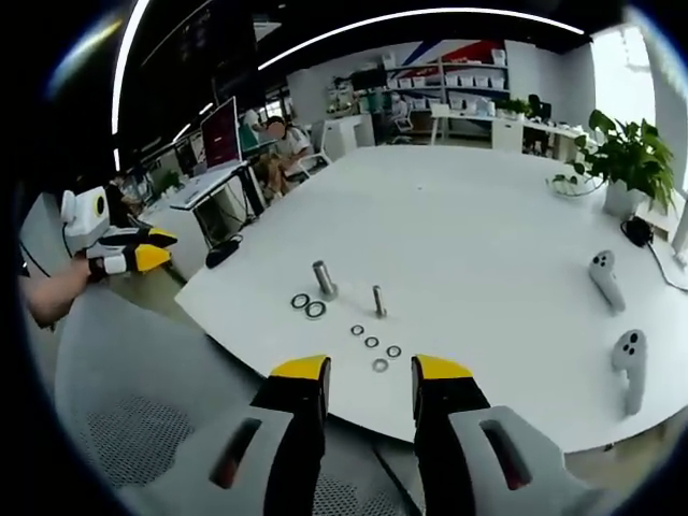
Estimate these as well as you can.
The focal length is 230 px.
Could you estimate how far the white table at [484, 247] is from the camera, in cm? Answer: Roughly 39.0 cm
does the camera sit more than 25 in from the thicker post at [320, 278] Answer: No
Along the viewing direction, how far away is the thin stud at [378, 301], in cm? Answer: Roughly 30.4 cm
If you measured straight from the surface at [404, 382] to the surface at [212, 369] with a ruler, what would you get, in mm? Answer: Roughly 308 mm
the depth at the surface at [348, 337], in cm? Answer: Roughly 30.5 cm
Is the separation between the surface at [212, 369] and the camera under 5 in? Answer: No
